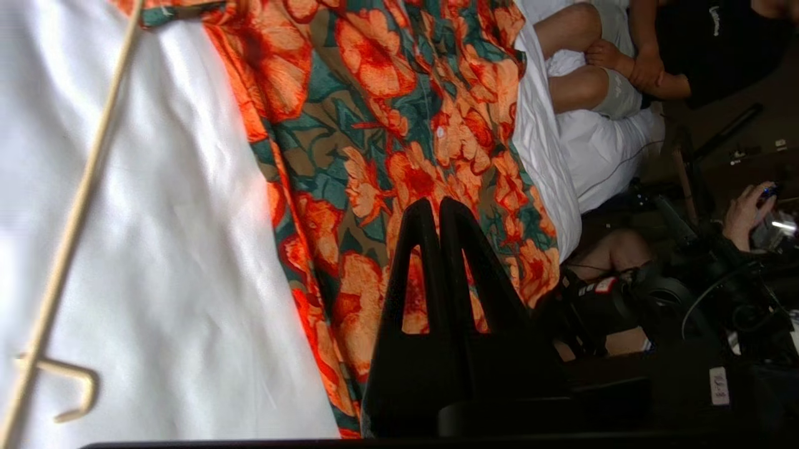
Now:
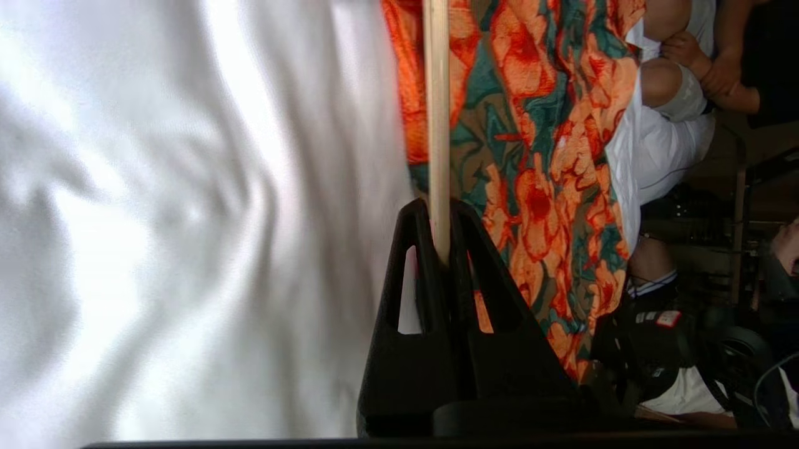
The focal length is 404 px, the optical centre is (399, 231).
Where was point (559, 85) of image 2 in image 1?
[421, 84]
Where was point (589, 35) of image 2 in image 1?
[466, 46]
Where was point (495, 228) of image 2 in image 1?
[363, 199]
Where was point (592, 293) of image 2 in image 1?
[508, 264]
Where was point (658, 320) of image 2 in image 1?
[596, 289]
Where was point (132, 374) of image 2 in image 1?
out of view
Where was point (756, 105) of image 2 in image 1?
[687, 88]
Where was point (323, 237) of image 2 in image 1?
[164, 197]
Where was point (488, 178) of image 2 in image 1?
[346, 158]
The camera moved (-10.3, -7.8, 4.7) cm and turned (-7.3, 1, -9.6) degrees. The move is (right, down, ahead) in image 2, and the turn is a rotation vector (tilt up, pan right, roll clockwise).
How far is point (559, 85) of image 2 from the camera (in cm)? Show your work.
In image 1: (421, 84)
Lens distortion: small
Corrected for the turn = (421, 84) rotated by (7.3, -1, 9.6) degrees = (445, 29)
Shift in x = 445 − 559 = -114 px
Pixels from centre = 445 − 399 = 46 px
Depth = (focal length × move right − pixels from centre × move ahead) ÷ shift = (404 × (-10.3) − 46 × 4.7) ÷ (-114) = (-4161.2 − 216.2) ÷ (-114) = -4377.4 ÷ (-114) = 38.4 cm
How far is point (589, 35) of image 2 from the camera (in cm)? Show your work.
In image 1: (466, 46)
Lens distortion: small
Corrected for the turn = (466, 46) rotated by (7.3, -1, 9.6) degrees = (499, -5)
Shift in x = 499 − 589 = -90 px
Pixels from centre = 499 − 399 = 100 px
Depth = (focal length × move right − pixels from centre × move ahead) ÷ shift = (404 × (-10.3) − 100 × 4.7) ÷ (-90) = (-4161.2 − 470) ÷ (-90) = -4631.2 ÷ (-90) = 51.5 cm
